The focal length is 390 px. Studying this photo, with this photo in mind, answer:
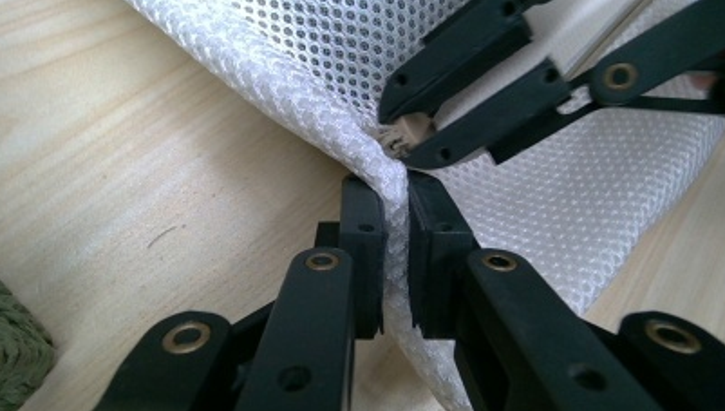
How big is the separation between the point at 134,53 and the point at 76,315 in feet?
0.293

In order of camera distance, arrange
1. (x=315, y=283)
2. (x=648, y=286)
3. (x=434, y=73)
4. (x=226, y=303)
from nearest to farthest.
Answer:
(x=315, y=283), (x=434, y=73), (x=226, y=303), (x=648, y=286)

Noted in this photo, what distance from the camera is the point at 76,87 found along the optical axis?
0.127m

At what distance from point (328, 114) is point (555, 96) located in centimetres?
4.9

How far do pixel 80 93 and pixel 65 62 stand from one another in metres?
0.013

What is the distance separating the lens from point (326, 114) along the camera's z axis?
90 mm

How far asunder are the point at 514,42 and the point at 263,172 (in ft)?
0.279

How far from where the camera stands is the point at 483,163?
14.2cm

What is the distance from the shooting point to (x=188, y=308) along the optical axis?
111mm

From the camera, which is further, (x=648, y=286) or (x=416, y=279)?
(x=648, y=286)

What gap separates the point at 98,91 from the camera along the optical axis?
0.128 m

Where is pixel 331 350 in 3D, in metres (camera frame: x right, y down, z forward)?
(-0.004, 0.019, 0.051)

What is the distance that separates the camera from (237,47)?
92 millimetres

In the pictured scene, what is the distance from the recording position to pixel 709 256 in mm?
170

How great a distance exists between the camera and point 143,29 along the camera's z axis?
141 millimetres

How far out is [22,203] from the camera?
0.363 feet

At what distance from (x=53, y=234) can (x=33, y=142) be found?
31 millimetres

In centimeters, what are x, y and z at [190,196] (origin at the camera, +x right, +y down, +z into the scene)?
(-5.4, -0.3, 12.3)

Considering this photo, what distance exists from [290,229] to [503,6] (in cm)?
8.6

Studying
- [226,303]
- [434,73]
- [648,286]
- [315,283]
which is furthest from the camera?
[648,286]

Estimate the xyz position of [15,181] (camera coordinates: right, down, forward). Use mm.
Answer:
(-100, -7, 112)

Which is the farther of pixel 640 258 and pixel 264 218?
pixel 640 258

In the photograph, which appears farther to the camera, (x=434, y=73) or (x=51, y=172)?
(x=51, y=172)
